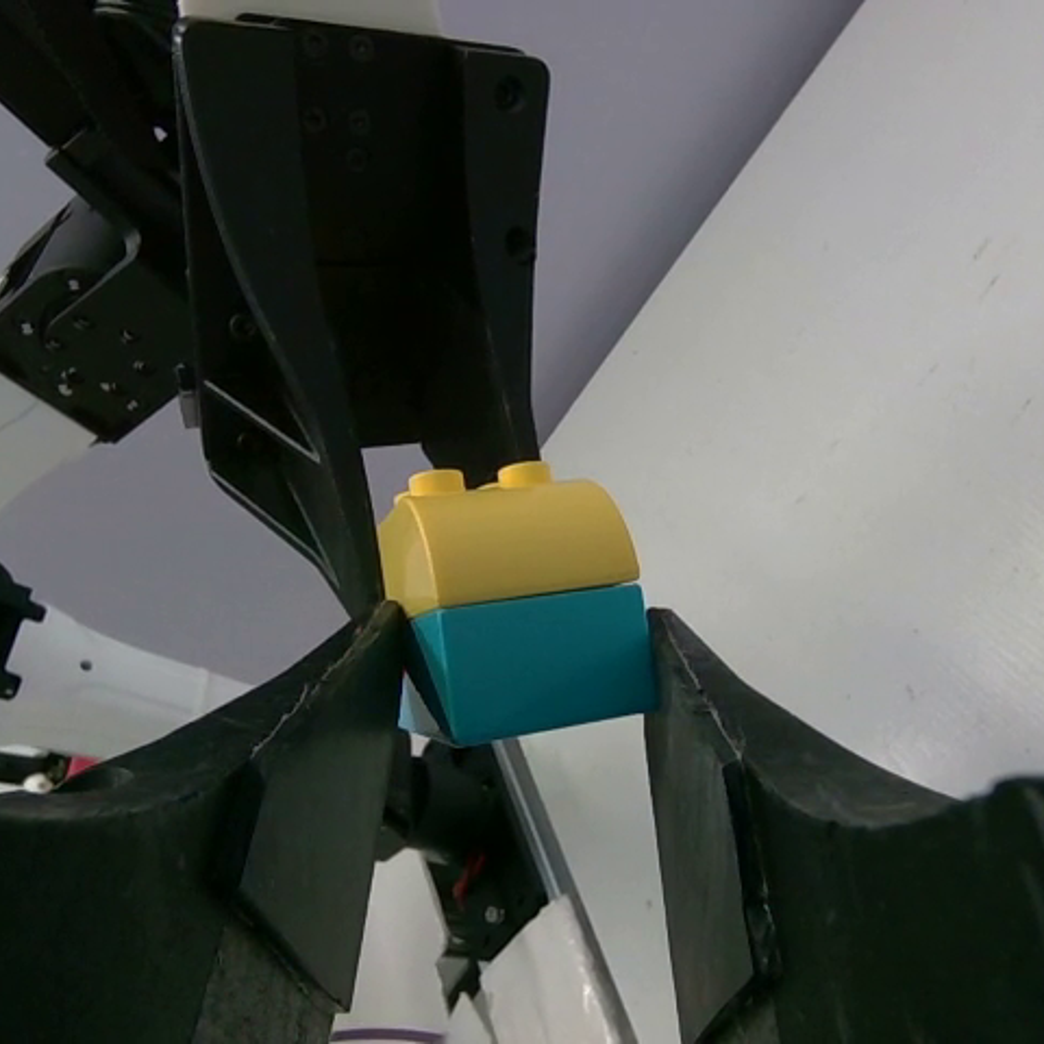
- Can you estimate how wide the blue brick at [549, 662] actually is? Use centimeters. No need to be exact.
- About 2 cm.
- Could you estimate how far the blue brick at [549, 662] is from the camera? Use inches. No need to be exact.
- 5 in, roughly.
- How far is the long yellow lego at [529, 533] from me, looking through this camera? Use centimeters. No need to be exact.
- Close to 13 cm.
